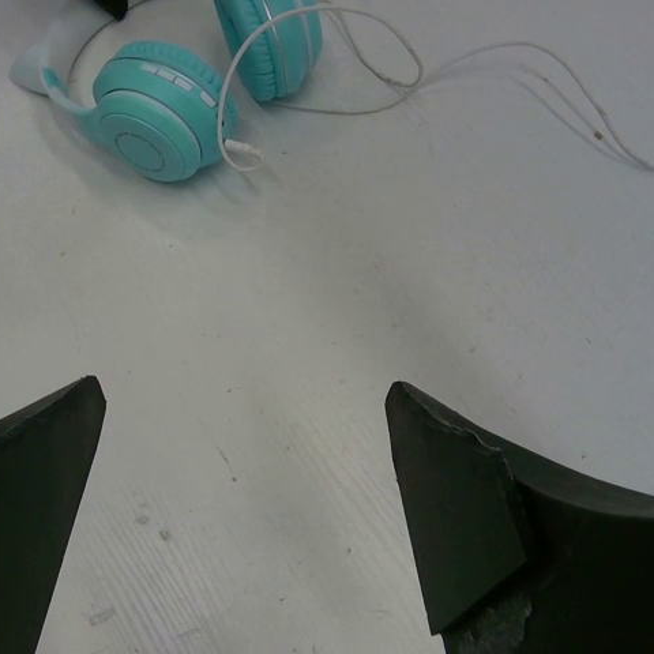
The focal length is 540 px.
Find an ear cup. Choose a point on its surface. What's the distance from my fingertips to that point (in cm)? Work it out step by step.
Where the fingertips would meet: pixel (243, 394), depth ~ 14.9 cm
Ear cup: pixel (154, 91), depth ~ 30.0 cm
Ahead = object depth - fingertip depth = 30.0 - 14.9 = 15.1 cm
Right of the fingertips ~ -5.7 cm
Down from the fingertips ~ -15.4 cm
Distance = sqrt(ahead**2 + right**2 + down**2) = sqrt(15.1**2 + (-5.7)**2 + (-15.4)**2) = 22.3 cm
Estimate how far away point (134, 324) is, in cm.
33.2
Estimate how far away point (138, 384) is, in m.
0.320
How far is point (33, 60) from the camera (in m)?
0.403
